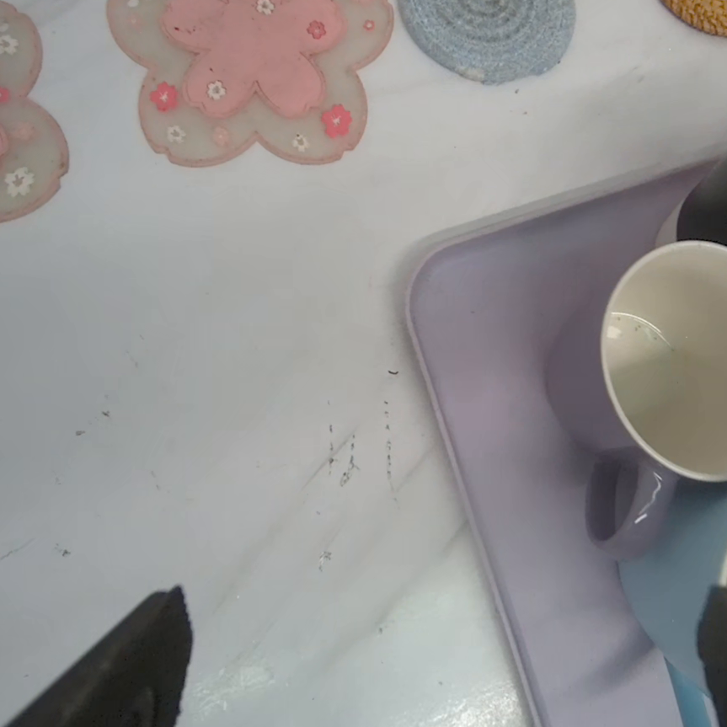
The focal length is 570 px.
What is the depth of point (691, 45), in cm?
35.8
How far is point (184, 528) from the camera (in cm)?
26.1
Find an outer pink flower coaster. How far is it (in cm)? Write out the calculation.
Location: (249, 29)
Edge pixels: (117, 40), (389, 34)
Size in pixels = √((389 − 117)² + (40 − 34)²) = 272 px
Actual size ≈ 14.8 cm
Distance from the camera = focal length × actual size / size in pixels = 570 × 14.8 / 272 = 31.0 cm
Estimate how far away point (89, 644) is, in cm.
24.7
